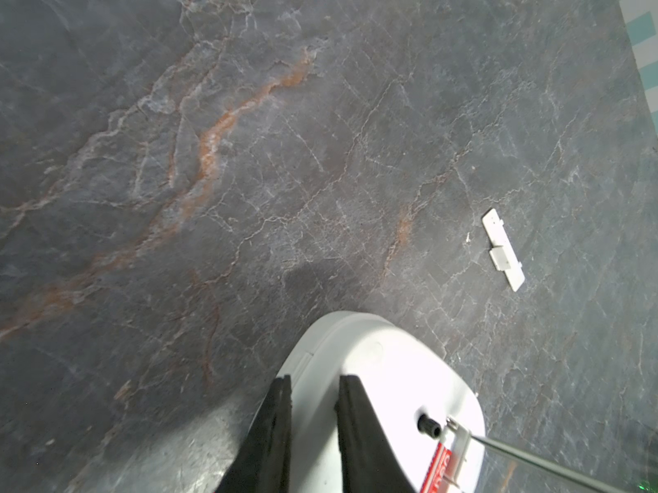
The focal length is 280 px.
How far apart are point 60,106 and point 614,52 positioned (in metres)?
0.507

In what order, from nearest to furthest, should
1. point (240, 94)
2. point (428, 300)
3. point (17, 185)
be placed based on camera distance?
point (17, 185)
point (240, 94)
point (428, 300)

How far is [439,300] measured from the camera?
0.176 metres

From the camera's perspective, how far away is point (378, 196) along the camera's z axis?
160mm

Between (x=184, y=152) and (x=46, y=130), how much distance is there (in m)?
0.046

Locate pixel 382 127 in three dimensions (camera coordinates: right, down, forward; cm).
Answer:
(3.1, -6.6, 16.5)

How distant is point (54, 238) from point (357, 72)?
162 millimetres

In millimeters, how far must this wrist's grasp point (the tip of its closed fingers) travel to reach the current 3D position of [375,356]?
30

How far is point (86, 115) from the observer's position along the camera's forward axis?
0.323ft

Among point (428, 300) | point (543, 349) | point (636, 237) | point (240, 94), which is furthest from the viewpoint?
point (636, 237)

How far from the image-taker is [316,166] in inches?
5.62

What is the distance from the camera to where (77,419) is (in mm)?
92

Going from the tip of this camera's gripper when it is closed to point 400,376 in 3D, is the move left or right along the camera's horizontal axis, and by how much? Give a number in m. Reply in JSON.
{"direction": "right", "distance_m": 0.036}

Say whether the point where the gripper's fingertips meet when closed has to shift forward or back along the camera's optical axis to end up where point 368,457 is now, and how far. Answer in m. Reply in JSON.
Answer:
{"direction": "back", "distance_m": 0.033}

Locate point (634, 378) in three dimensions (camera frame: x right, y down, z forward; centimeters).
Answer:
(28.8, 11.7, 28.4)

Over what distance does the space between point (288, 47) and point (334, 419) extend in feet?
0.527

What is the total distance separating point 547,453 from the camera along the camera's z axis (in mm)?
214

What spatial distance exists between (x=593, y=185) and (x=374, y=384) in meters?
0.307

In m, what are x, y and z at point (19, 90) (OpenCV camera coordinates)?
(-0.111, -0.052, 0.090)

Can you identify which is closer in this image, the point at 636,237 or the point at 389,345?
the point at 389,345

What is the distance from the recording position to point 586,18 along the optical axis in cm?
30.4

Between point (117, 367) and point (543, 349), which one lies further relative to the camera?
point (543, 349)

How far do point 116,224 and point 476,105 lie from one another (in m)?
0.235

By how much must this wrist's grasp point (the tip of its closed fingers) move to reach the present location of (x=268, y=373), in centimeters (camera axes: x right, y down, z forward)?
(-2.1, 0.6, 2.8)

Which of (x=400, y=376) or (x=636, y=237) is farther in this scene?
(x=636, y=237)

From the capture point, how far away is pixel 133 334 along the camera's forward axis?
102mm

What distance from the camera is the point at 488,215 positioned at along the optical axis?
0.664 ft
